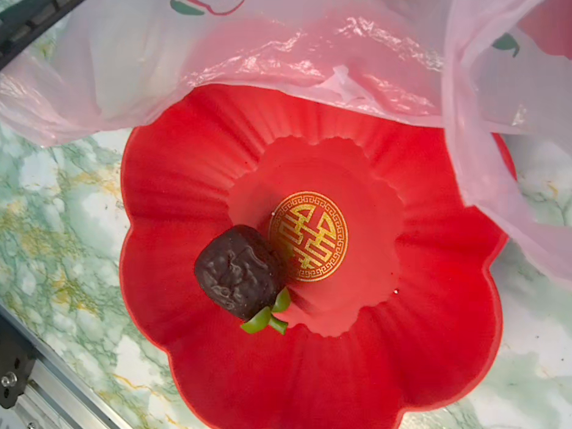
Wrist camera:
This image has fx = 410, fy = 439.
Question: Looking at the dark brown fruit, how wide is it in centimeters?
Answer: 4.8cm

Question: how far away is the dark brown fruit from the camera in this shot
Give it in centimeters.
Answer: 25.6cm

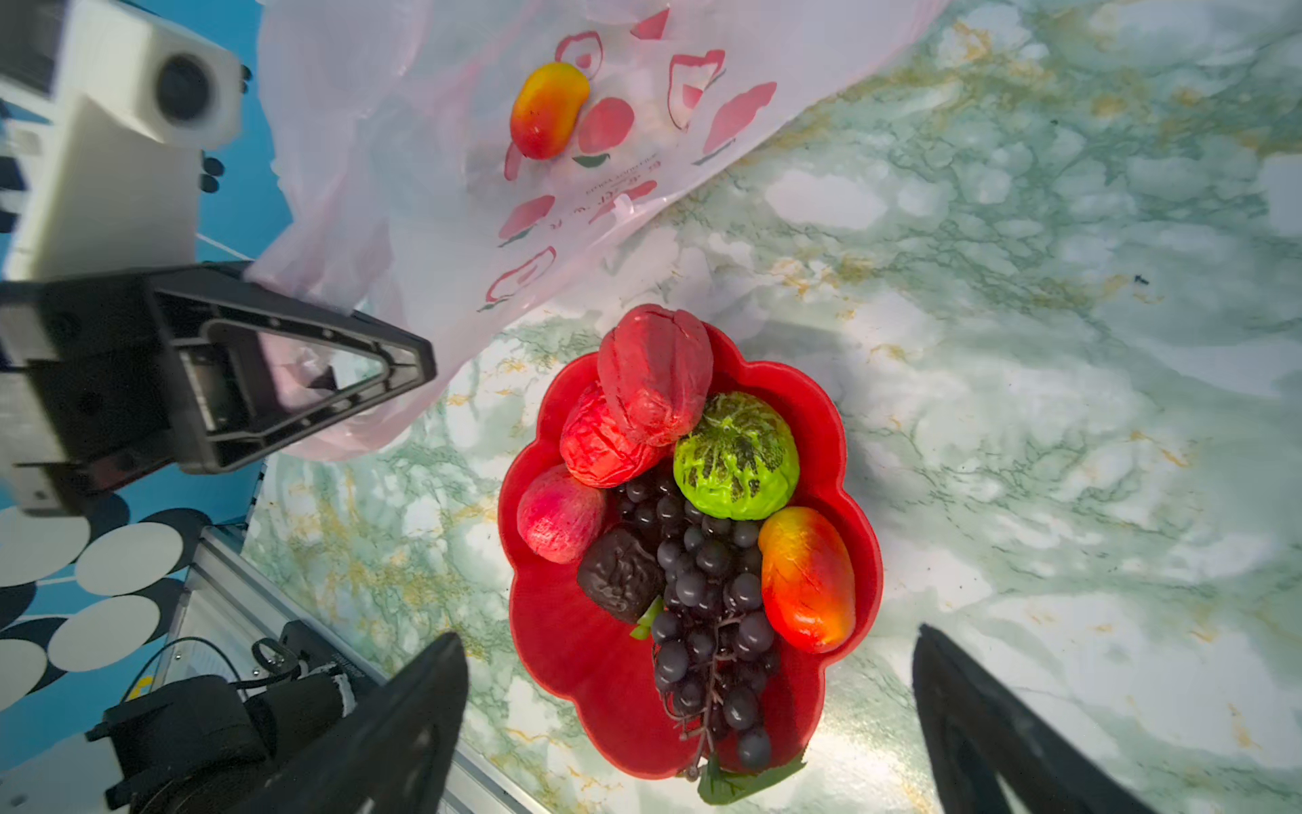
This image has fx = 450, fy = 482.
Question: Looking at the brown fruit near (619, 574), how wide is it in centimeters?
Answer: 5.0cm

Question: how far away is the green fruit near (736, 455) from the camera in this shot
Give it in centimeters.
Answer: 24.4cm

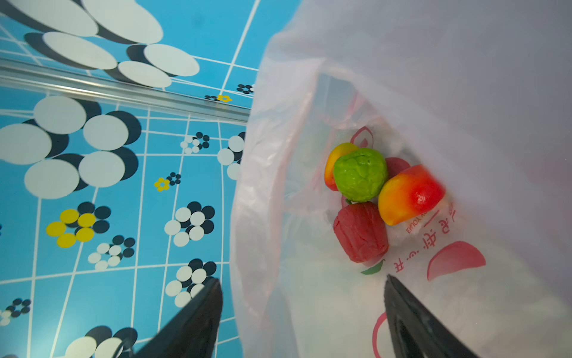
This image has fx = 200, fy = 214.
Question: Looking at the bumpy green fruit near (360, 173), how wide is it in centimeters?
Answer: 7.0cm

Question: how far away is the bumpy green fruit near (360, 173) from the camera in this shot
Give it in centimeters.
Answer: 26.3cm

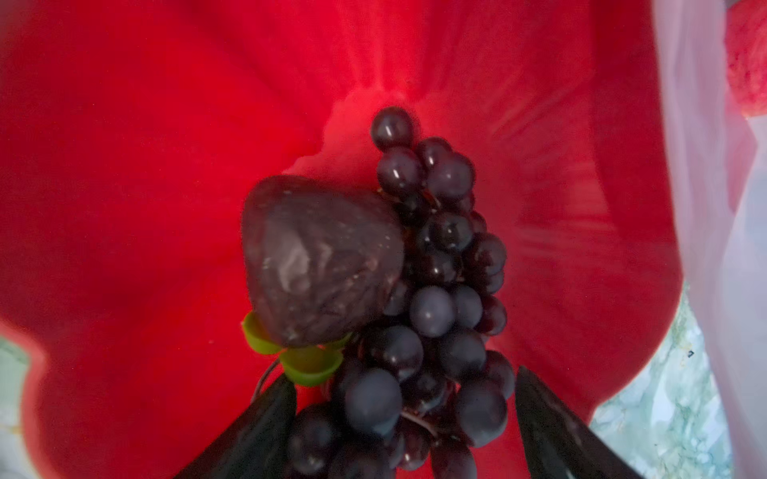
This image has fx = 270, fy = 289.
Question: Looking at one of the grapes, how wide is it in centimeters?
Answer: 1.6cm

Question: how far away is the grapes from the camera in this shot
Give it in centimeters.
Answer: 10.0cm

